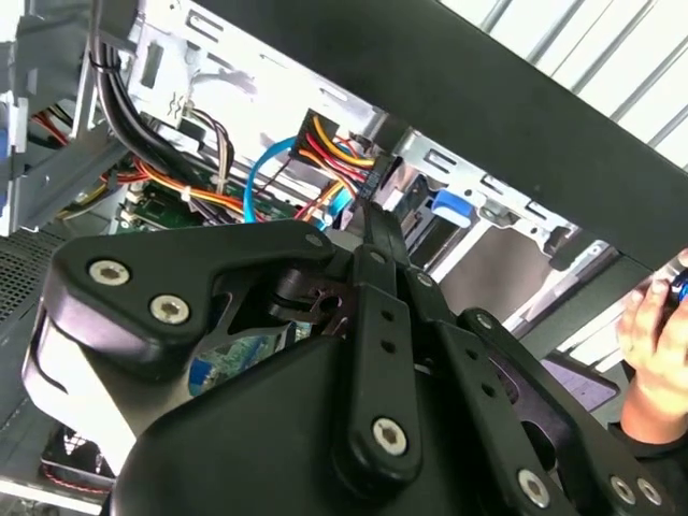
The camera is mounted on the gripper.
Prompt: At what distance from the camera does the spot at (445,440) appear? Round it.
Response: Looking through the camera, the spot at (445,440) is about 8 cm away.

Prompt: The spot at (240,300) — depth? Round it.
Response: The spot at (240,300) sits 10 cm from the camera.

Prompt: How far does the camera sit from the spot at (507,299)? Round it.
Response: The spot at (507,299) appears at a camera distance of 24 cm.

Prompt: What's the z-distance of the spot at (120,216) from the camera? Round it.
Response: Seen from the camera, the spot at (120,216) lies at a depth of 34 cm.

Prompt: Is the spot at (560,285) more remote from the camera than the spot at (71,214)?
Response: Nope.

